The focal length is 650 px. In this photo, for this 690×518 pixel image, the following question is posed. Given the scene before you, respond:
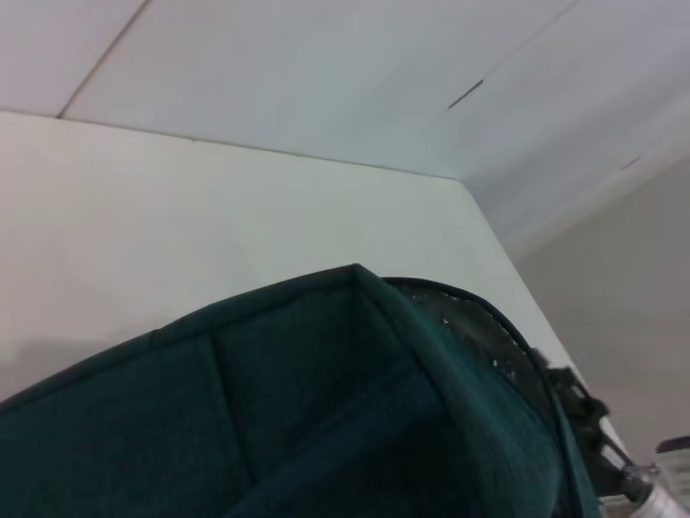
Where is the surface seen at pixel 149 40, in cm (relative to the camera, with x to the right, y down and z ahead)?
(-11.3, -13.3, 39.7)

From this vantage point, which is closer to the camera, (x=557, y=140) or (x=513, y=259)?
(x=557, y=140)

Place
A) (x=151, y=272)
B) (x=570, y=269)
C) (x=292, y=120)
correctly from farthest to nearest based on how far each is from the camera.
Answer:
(x=570, y=269) > (x=292, y=120) > (x=151, y=272)

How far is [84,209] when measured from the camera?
1.323 ft

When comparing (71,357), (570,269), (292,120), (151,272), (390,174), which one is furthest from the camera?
(570,269)

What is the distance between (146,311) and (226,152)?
19.0cm

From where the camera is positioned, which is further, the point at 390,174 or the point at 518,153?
the point at 518,153

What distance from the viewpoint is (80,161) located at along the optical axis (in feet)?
1.380

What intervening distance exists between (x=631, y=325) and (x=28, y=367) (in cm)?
160.4

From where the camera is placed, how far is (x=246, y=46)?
0.442 m

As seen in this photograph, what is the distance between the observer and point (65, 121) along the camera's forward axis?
0.429m

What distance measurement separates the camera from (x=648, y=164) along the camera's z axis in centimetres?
141.2

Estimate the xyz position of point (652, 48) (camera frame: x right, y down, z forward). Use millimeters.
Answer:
(369, -251, 778)

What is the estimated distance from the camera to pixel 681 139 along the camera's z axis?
1.328 meters

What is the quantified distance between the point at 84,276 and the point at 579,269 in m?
1.537

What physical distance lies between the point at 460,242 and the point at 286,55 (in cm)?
40.3

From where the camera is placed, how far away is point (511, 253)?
1.624m

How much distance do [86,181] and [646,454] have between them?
1.671 metres

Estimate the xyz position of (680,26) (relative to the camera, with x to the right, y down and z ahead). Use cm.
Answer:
(38.9, -26.8, 75.3)

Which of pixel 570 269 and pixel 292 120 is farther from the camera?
pixel 570 269

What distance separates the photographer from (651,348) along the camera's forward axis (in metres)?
1.642

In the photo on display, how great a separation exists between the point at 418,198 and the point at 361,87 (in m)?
0.244

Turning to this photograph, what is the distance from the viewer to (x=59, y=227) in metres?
0.383
